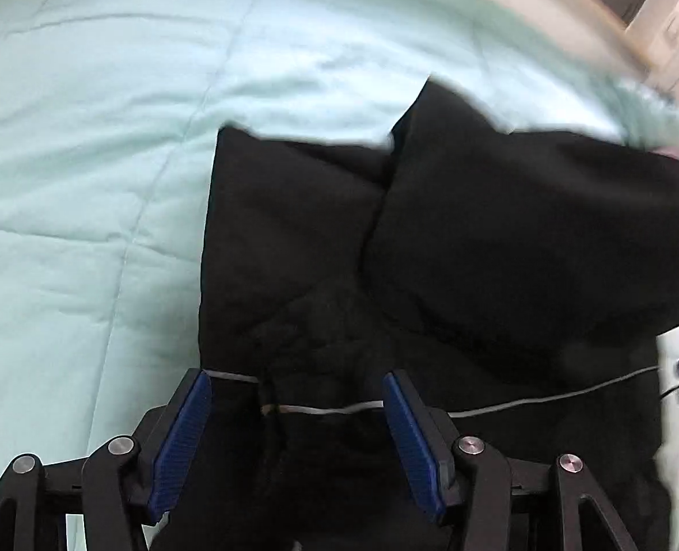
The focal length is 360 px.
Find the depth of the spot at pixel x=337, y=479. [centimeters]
Somewhere near 14.1 cm.

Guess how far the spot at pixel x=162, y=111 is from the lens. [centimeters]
The camera is 25.7 cm from the spot at pixel x=162, y=111.

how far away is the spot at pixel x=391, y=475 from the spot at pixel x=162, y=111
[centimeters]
About 31.3 cm, straight-line.

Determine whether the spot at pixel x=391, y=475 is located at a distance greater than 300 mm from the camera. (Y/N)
N

